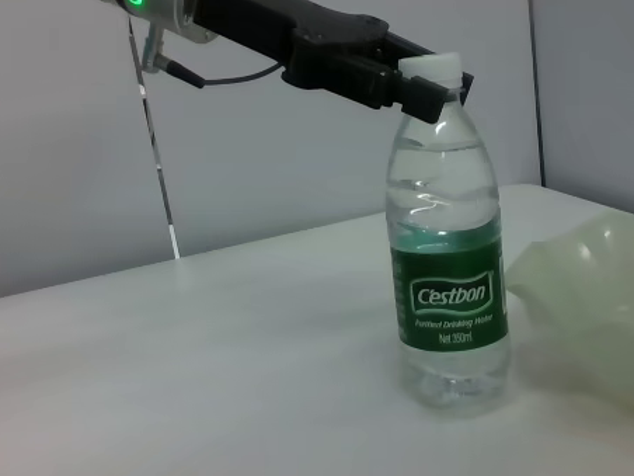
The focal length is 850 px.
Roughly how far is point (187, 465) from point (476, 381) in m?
0.157

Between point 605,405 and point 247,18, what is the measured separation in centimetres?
27.2

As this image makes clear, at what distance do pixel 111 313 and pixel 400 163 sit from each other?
0.357m

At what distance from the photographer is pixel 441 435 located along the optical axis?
438 mm

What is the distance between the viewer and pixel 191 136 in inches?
32.69

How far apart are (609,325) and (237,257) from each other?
0.472m

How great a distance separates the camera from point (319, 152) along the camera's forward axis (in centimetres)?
86.6

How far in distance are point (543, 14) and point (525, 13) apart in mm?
24

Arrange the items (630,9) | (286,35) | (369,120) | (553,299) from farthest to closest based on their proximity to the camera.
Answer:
(369,120) → (630,9) → (553,299) → (286,35)

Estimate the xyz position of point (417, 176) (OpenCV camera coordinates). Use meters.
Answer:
(0.051, -0.031, 0.426)

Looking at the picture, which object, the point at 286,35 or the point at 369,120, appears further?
the point at 369,120

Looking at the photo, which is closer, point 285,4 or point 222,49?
point 285,4

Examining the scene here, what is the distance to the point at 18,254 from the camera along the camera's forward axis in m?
0.816

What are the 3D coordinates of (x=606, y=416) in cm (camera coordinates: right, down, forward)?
(14.8, 9.1, 43.1)

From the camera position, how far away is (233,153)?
845 mm

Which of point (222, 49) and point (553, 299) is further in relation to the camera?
point (222, 49)

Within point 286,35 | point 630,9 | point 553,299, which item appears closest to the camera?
point 286,35

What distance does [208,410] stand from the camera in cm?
50.7

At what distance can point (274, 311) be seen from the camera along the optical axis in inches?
25.78

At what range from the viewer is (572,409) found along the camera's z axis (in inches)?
17.48

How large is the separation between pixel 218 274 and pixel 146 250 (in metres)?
0.117

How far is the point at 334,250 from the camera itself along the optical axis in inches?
30.84

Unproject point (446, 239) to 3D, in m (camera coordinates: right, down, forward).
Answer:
(0.065, 0.001, 0.421)
